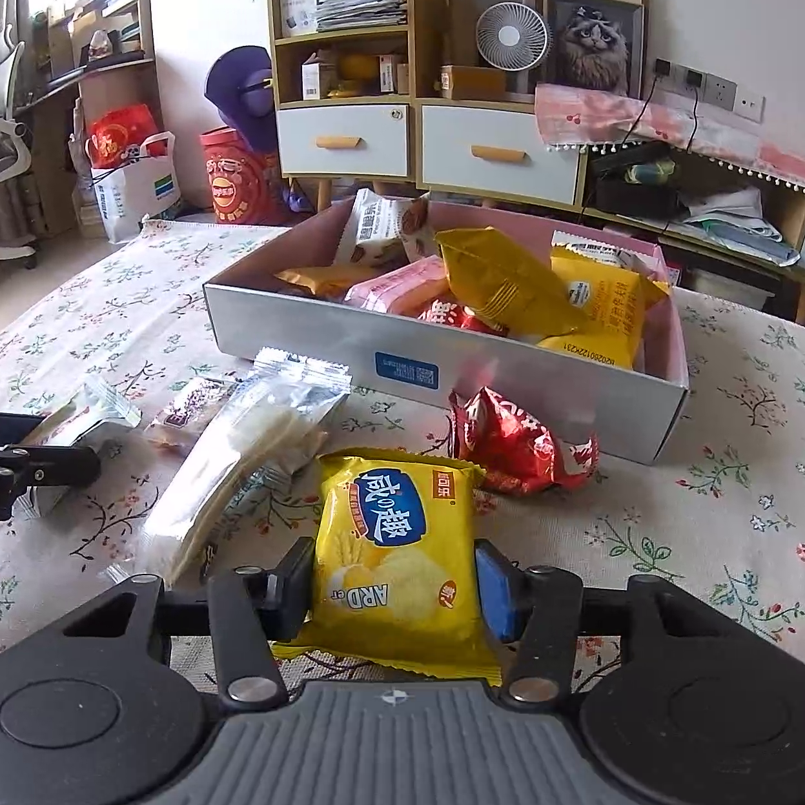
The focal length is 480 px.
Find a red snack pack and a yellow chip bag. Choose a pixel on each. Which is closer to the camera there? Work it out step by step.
Red snack pack: pixel (499, 436), depth ≈ 18.4 cm
Yellow chip bag: pixel (396, 597), depth ≈ 12.3 cm
Depths: 12.3 < 18.4
Closer to the camera: yellow chip bag
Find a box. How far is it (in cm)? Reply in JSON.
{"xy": [460, 81], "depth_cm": 84.0}
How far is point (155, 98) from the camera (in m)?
1.37
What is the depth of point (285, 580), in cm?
10.3
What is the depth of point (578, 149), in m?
0.84
